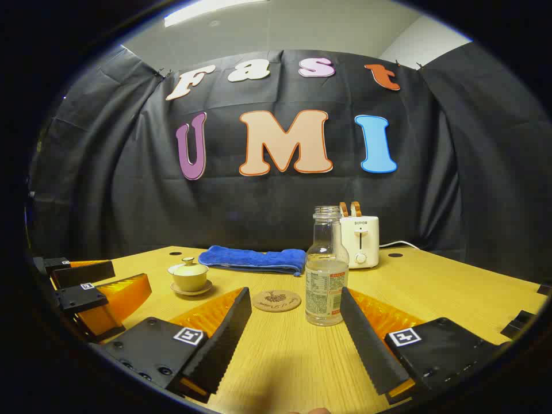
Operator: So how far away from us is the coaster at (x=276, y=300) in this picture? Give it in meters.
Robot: About 0.335 m
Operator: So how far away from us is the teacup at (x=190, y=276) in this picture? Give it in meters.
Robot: About 0.329 m
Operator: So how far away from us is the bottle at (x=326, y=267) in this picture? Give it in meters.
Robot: About 0.230 m
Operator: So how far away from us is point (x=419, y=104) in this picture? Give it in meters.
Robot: About 0.651 m
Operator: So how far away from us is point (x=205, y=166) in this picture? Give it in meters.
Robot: About 0.801 m
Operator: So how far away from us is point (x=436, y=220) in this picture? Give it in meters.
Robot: About 0.630 m
